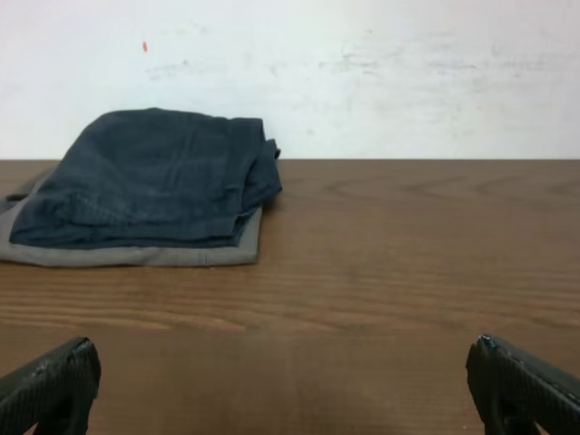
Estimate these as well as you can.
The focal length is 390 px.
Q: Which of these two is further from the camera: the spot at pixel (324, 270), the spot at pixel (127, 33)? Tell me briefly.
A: The spot at pixel (127, 33) is deeper.
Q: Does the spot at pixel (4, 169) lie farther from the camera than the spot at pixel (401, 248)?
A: Yes.
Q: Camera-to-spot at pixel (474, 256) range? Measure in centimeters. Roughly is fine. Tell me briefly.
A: Depth: 40 centimeters.
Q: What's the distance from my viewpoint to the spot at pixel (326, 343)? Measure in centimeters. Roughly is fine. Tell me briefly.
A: About 31 centimeters from the camera.
